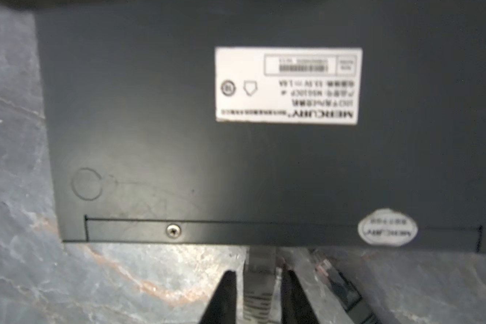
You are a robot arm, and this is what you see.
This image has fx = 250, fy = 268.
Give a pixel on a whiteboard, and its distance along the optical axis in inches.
Not visible

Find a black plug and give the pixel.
[340, 286]

